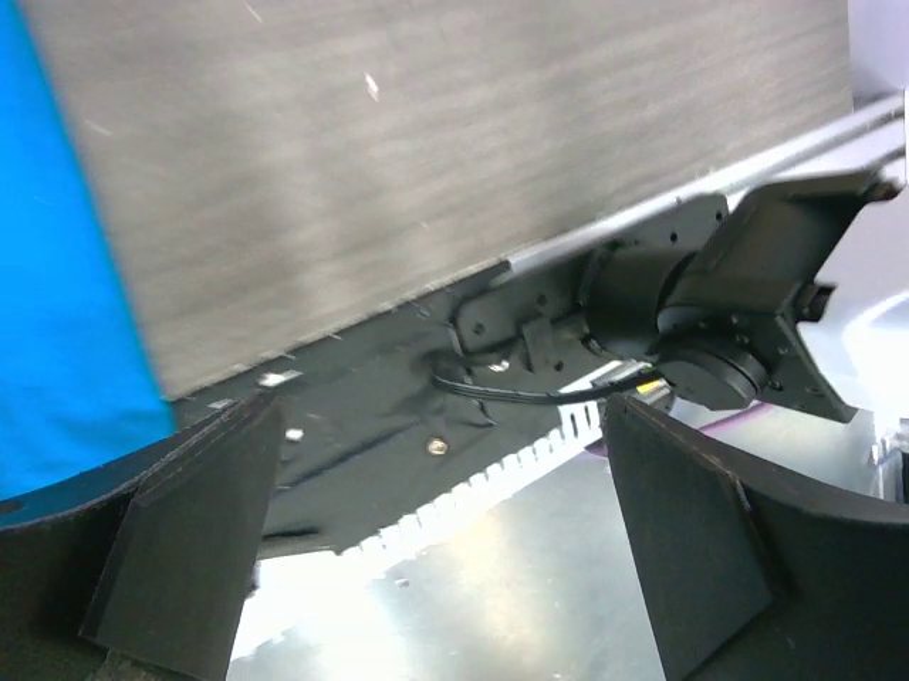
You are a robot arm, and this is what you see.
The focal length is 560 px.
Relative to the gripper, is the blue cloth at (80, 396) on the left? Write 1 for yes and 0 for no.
1
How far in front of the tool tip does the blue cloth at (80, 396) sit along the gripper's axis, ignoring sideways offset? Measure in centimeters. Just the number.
4.0
